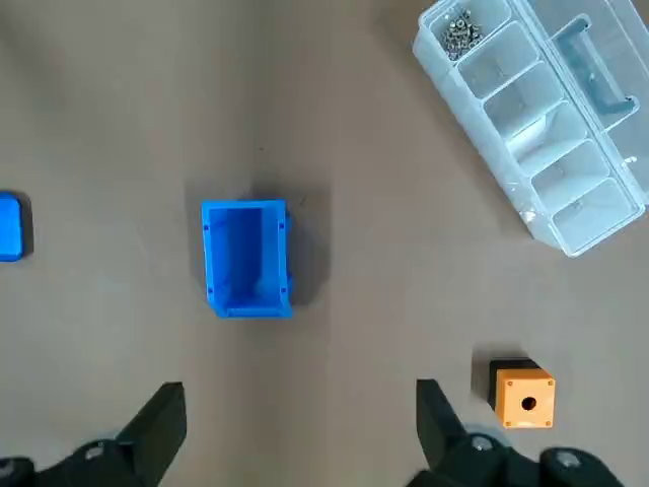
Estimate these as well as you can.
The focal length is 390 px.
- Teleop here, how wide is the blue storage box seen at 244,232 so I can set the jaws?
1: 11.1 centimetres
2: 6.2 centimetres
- 1
